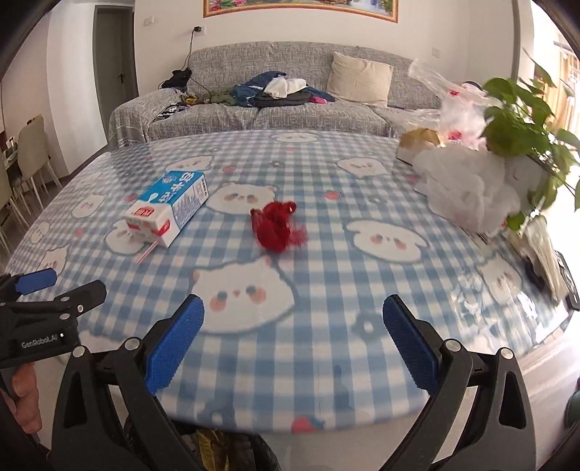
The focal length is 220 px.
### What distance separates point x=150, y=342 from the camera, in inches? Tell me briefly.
2.5 inches from the camera.

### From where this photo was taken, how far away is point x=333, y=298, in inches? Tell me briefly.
Approximately 7.8 inches.

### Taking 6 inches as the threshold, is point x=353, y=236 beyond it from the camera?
Yes

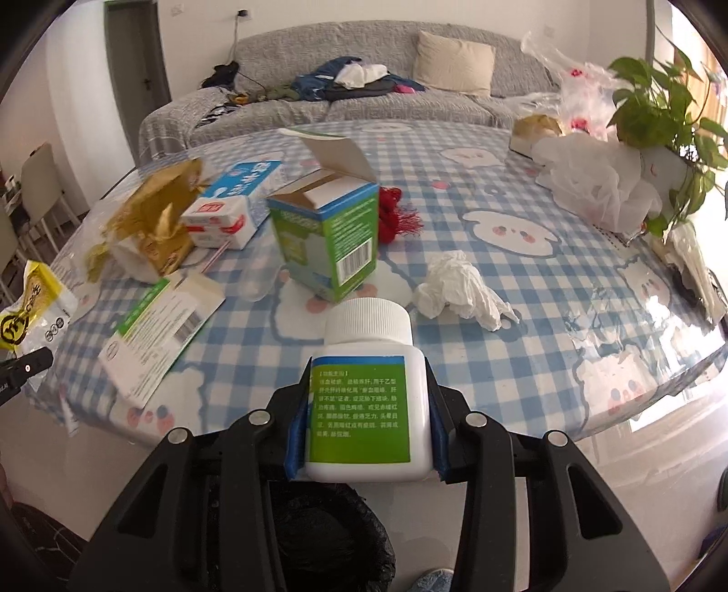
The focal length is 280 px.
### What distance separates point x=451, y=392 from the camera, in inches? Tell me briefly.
3.5 inches from the camera.

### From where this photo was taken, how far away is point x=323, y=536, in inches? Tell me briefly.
Approximately 15.4 inches.

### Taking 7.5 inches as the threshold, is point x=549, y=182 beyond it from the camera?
Yes

